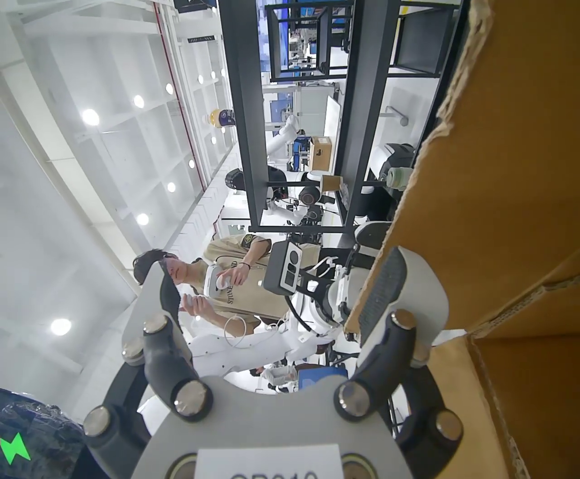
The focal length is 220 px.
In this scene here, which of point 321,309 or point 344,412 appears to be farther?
point 321,309

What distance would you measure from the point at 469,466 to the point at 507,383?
3.15 inches

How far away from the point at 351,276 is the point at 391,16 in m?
0.522

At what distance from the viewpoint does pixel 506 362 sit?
169 mm

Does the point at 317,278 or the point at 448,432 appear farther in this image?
the point at 317,278

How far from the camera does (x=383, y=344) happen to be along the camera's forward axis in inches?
2.70

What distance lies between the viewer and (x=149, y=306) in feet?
0.289

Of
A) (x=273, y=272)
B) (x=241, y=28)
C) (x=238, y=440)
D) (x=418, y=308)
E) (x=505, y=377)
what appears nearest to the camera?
(x=238, y=440)

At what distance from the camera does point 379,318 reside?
8.2cm

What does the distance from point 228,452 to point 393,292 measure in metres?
0.069

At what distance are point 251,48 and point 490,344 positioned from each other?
78.8cm

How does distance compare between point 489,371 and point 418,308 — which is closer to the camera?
point 418,308

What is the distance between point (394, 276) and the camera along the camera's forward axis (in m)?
0.086

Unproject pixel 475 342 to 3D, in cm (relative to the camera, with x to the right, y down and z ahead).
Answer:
(17.4, 9.1, 18.6)

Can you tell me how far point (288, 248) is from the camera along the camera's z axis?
291 mm

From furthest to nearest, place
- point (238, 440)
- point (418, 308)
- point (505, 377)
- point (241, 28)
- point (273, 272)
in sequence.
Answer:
point (241, 28) → point (273, 272) → point (505, 377) → point (418, 308) → point (238, 440)

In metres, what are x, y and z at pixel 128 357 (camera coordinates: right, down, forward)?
(-0.053, 0.040, 0.074)

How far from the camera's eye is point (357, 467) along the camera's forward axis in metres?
0.046

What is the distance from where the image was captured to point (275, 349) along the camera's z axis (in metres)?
0.567

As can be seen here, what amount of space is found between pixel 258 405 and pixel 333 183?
845 mm

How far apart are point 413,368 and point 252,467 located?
65mm

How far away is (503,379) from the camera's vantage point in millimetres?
162

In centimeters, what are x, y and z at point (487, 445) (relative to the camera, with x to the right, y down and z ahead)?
(16.4, 16.3, 15.3)
